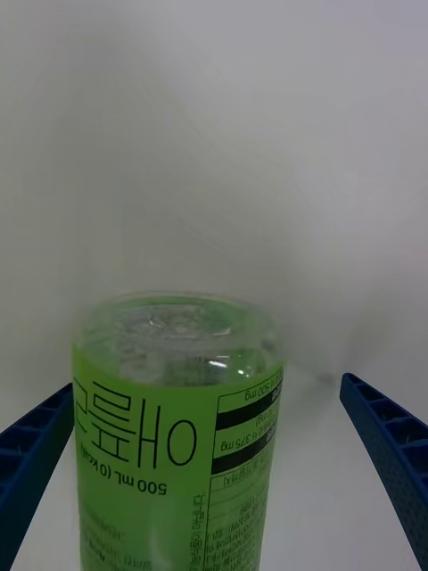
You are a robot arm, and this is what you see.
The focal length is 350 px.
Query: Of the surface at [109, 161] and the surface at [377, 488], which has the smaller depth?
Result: The surface at [109, 161]
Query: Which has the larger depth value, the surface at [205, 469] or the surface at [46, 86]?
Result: The surface at [46, 86]
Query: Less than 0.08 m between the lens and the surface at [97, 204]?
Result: Nope
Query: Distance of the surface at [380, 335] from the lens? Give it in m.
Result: About 0.138 m
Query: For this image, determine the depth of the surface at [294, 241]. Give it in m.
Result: About 0.132 m
